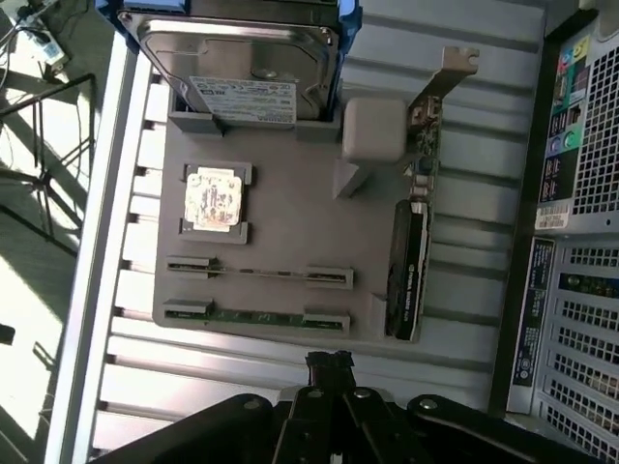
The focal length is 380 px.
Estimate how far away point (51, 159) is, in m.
1.161
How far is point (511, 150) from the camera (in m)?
0.325
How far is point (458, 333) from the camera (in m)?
0.322
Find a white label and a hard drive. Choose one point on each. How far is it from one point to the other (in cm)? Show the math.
White label: at (233, 99), depth ≈ 24.7 cm
Hard drive: at (244, 60), depth ≈ 19.4 cm
Difference across the image ≈ 1.6 cm
Depth difference = 24.7 - 19.4 = 5.3 cm
Total distance = √(difference across the image² + depth difference²) = √(1.6² + 5.3²) = 5.5 cm
